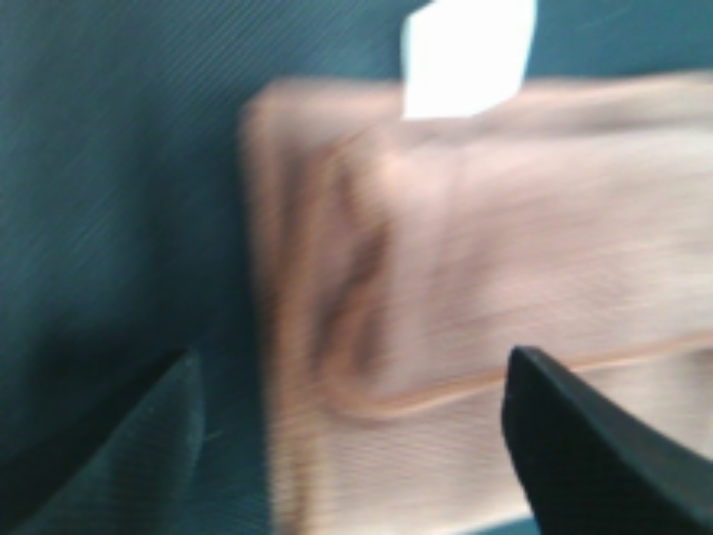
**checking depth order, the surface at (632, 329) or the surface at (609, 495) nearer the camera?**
the surface at (609, 495)

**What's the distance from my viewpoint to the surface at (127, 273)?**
12.4 centimeters

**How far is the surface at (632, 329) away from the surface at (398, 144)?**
9.7 centimeters

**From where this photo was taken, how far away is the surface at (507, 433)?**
12.0 centimeters

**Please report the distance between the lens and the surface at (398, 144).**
14.9 centimeters

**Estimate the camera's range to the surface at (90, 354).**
12.1 centimeters

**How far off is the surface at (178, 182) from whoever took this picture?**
12.8 centimeters

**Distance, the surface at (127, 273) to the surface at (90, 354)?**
1.9 centimeters

